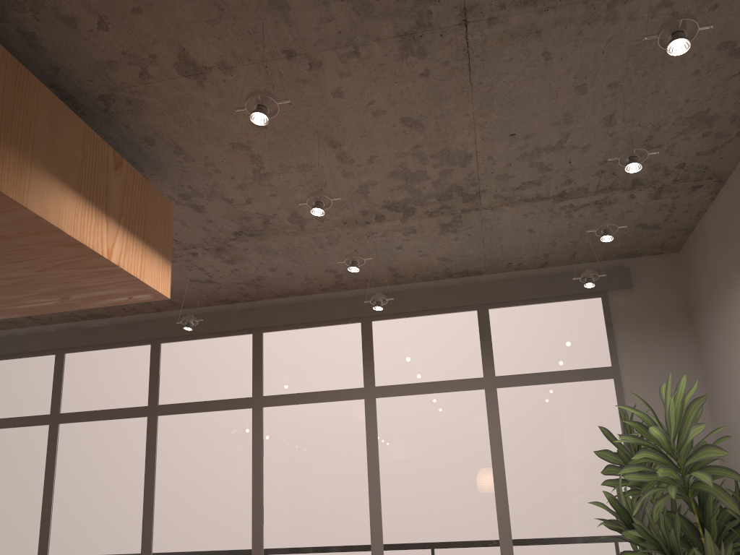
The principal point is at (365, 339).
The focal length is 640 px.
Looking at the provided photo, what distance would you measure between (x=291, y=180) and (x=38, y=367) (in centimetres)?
384

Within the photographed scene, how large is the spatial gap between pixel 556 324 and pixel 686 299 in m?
1.03

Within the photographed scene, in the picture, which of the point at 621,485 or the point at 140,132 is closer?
the point at 140,132

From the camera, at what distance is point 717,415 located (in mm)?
4716

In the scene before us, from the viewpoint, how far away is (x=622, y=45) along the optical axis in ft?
9.38

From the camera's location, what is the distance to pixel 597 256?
5267 mm

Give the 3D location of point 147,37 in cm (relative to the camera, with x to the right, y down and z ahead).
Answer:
(-92, -127, 269)

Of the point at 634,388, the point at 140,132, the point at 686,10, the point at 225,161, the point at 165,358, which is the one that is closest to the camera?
the point at 686,10

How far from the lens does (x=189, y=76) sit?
293 centimetres

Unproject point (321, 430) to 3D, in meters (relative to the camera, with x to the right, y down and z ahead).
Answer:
(-0.37, 0.78, 5.49)

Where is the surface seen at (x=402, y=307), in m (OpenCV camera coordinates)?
(0.33, -0.28, 5.58)

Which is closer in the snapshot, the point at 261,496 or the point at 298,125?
the point at 298,125

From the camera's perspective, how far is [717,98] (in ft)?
10.7

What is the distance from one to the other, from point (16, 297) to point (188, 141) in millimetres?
1236

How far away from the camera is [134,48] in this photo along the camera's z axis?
2.75m

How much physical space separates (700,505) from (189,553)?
3.96 meters

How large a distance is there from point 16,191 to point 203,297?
11.1 feet

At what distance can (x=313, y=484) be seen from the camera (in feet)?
17.7

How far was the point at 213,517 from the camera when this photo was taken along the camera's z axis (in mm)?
5489

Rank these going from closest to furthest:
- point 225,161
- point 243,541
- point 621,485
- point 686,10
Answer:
point 686,10 → point 225,161 → point 621,485 → point 243,541

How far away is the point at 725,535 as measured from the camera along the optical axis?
3969 millimetres

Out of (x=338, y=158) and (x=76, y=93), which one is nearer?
(x=76, y=93)

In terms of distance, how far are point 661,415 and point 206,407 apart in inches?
151
